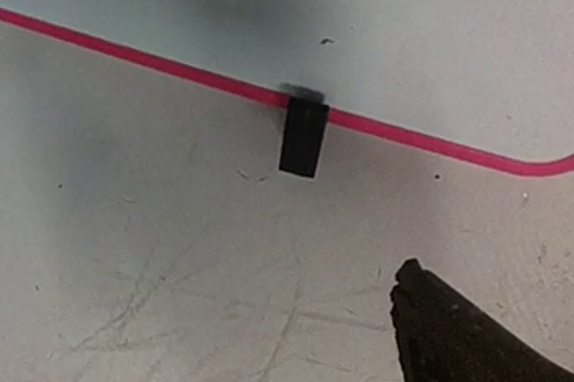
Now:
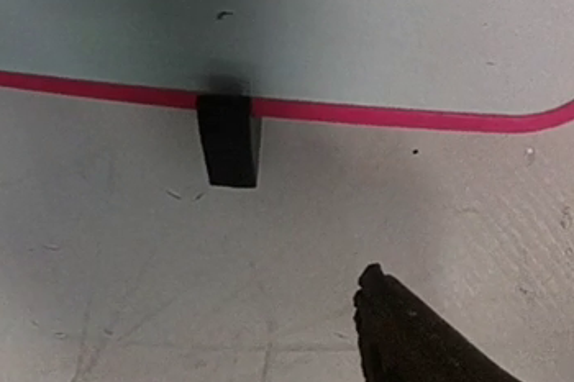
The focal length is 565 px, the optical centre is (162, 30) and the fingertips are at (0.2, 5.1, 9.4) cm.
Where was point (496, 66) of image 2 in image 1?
[511, 119]
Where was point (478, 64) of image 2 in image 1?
[498, 115]
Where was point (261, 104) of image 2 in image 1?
[335, 113]
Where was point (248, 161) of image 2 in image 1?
[316, 155]
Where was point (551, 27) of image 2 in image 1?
[557, 99]
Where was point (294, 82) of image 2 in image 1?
[363, 102]
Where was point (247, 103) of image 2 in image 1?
[326, 111]
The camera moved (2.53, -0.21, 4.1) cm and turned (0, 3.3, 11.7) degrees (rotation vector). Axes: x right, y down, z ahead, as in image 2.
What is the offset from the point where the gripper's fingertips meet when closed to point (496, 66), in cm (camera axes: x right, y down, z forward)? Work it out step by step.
Match in image 1: (511, 119)
Lens distortion: too large to triangulate
Depth by eye ≈ 11.1 cm
Right of the camera ≈ 7.5 cm
Down from the camera ≈ 0.8 cm
Offset = (right, down, depth) − fingertips = (7.5, 0.8, 11.1) − (0.2, 5.1, 9.4) = (7.3, -4.3, 1.7) cm
Between the fingers? no
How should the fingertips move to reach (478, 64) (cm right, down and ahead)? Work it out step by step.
Match in image 1: (498, 115)
Lens distortion: too large to triangulate
Depth by eye ≈ 11.2 cm
Right of the camera ≈ 7.0 cm
Down from the camera ≈ 0.8 cm
Offset = (right, down, depth) − fingertips = (7.0, 0.8, 11.2) − (0.2, 5.1, 9.4) = (6.8, -4.3, 1.8) cm
Between the fingers? no
